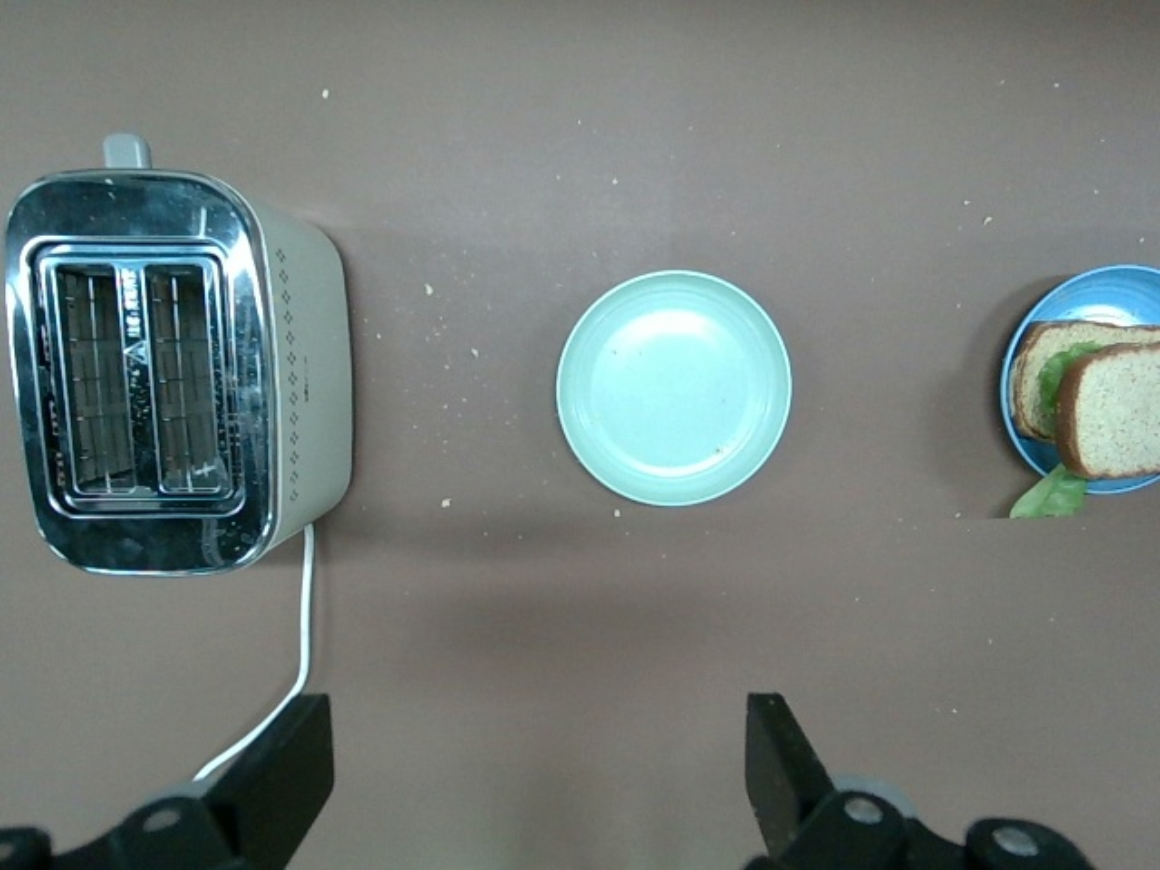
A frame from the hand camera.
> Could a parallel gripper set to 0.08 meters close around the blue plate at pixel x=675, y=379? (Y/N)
N
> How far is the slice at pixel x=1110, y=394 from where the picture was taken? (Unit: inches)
21.7 inches
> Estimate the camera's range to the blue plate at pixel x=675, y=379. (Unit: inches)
23.9 inches
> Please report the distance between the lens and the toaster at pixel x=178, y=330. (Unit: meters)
0.440 meters
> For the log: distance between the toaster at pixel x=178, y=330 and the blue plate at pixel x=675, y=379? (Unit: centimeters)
37.4 centimeters
